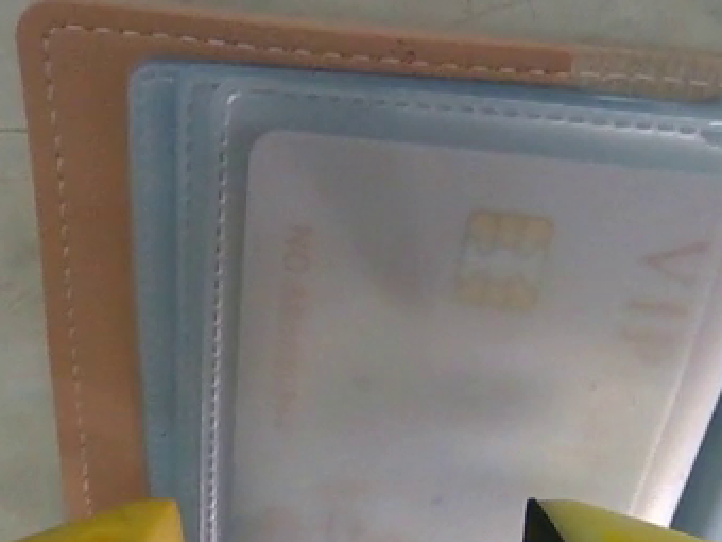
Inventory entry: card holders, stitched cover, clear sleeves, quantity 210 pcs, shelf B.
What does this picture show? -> A pale card with a chip sits inside a clear plastic sleeve of an open holder with a stitched brown cover, with two yellow gripper tips at the bottom edge.
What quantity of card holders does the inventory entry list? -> 210 pcs
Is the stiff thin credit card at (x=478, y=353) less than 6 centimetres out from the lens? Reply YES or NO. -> NO.
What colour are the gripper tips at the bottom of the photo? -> Yellow
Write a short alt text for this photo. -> Close-up of a chip card in a clear sleeve of a stitched card holder.
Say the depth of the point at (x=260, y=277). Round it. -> ~9 centimetres.
